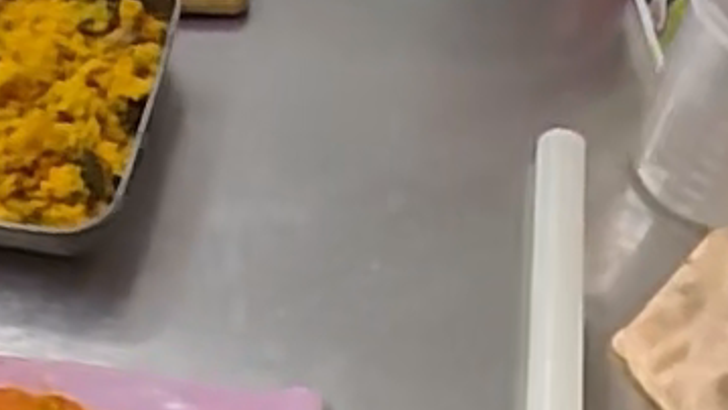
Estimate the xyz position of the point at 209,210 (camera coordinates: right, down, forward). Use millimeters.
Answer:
(-83, 3, 674)

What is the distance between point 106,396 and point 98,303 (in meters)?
0.059

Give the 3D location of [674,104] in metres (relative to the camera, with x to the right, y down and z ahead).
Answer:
(0.166, -0.054, 0.695)

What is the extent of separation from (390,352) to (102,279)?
6.02 inches

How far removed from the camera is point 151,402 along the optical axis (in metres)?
0.603

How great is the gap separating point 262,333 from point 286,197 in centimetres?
8.4

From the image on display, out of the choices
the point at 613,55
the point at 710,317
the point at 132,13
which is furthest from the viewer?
the point at 613,55

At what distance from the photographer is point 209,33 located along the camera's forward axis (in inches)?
30.32

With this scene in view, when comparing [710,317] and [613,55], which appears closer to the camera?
[710,317]

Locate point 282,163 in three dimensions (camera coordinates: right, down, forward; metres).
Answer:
(-0.046, -0.023, 0.702)

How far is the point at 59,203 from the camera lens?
2.069 ft

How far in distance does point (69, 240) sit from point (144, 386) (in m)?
0.090

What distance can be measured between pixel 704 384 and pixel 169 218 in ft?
0.918

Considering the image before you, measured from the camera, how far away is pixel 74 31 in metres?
0.699

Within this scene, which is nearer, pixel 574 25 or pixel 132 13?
pixel 132 13

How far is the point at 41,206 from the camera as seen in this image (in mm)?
632

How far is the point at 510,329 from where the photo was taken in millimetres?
655

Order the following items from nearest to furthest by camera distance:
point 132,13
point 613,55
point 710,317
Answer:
point 710,317 → point 132,13 → point 613,55

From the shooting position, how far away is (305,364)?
63.0cm

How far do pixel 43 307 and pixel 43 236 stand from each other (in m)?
0.039

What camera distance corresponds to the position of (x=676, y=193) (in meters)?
0.702

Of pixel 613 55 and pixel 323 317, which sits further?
pixel 613 55

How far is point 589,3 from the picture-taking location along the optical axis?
33.24 inches
